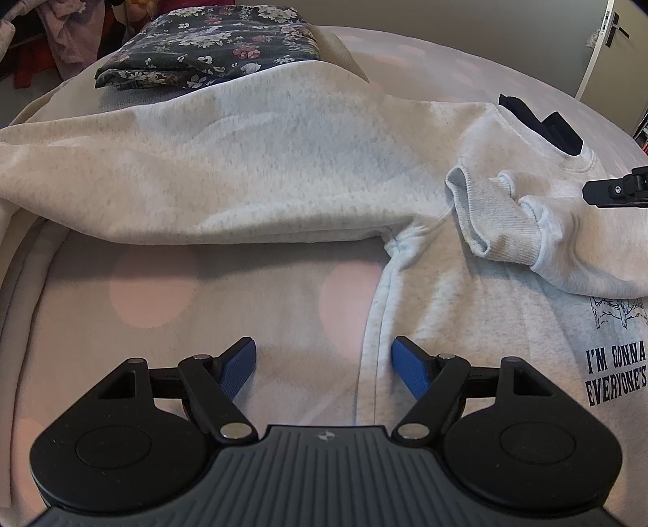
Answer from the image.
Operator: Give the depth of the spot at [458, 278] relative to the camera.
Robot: Close to 7.4 in.
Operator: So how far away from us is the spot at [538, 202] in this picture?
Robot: It's about 7.6 in away.
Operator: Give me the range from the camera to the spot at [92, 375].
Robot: The depth is 5.5 in.
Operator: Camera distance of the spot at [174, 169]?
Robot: Estimated at 8.0 in.
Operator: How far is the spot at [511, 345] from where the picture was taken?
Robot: Close to 6.6 in.
